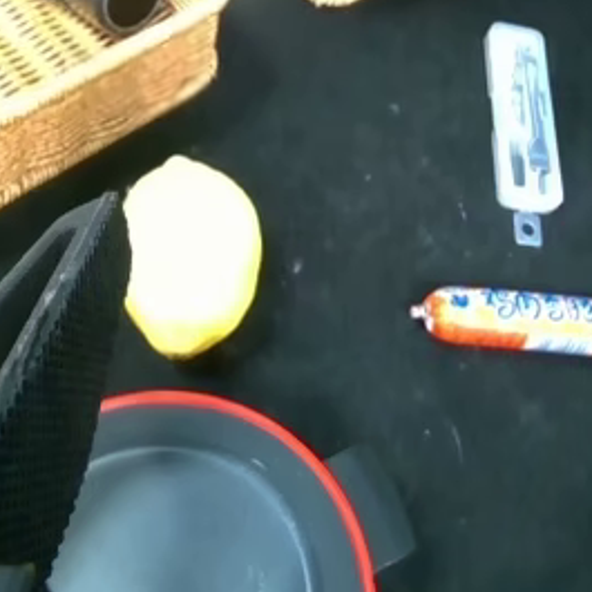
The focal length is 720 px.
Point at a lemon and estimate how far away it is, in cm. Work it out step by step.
Pixel: (195, 231)
Endpoints: (190, 159), (195, 353)
Apparent size = sqrt((195 - 190)^2 + (353 - 159)^2) = 194 px
Real size ≈ 8.3 cm
Depth = focal length * real size / apparent size = 720 * 8.3 / 194 = 30.8 cm
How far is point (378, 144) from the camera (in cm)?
40.7
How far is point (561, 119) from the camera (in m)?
0.446
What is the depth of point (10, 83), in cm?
36.1
